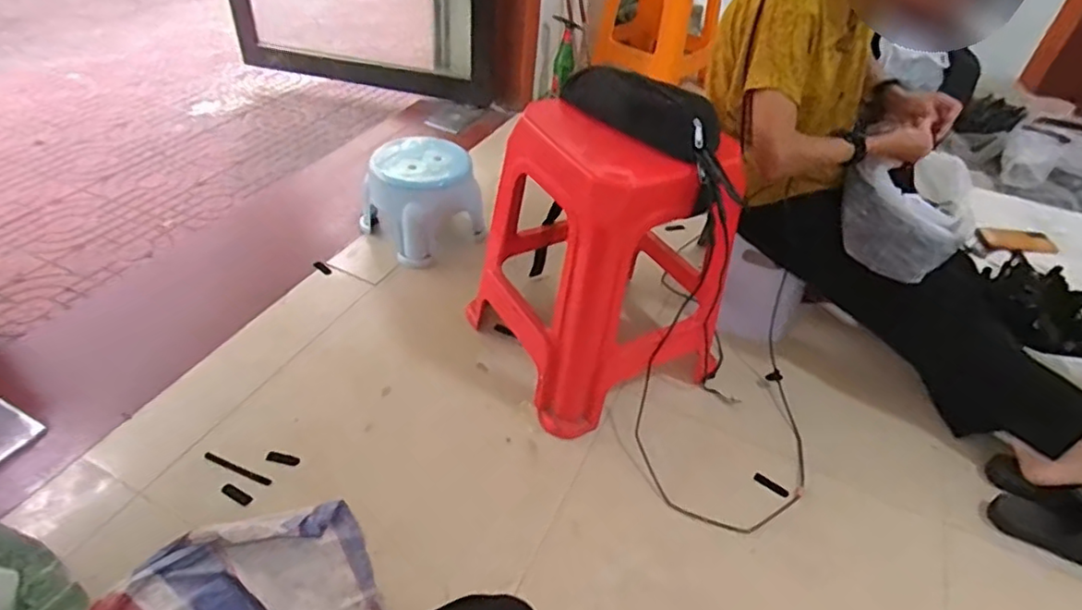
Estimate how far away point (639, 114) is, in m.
0.943
